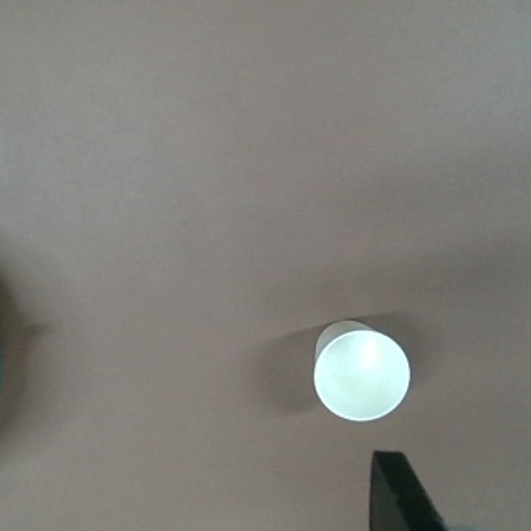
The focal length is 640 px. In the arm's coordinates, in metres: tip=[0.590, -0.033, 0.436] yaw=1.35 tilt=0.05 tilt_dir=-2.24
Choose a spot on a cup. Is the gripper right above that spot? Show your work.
Cup: at (361, 376)
Where the gripper would land: (231, 277)
Gap right in the image ~ 0.107 m
Gap up in the image ~ -0.072 m
Image right, in the arm's axes = (cos(yaw), sin(yaw)) = (cos(1.35), sin(1.35)) = (0.219, 0.976)
Image up, in the arm's axes = (-sin(yaw), cos(yaw)) = (-0.976, 0.219)
Move = gap right * image right + gap up * image up = 0.107 * (0.219, 0.976) + (-0.072) * (-0.976, 0.219) = (0.094, 0.089) m
Goal = tip + move = (0.590, -0.033) + (0.094, 0.089) = (0.684, 0.056) m
Length of the move = sqrt(0.094**2 + 0.089**2) = 0.129 m
Lined up (within 0.02 m)? 0.129 >= 0.02, so no
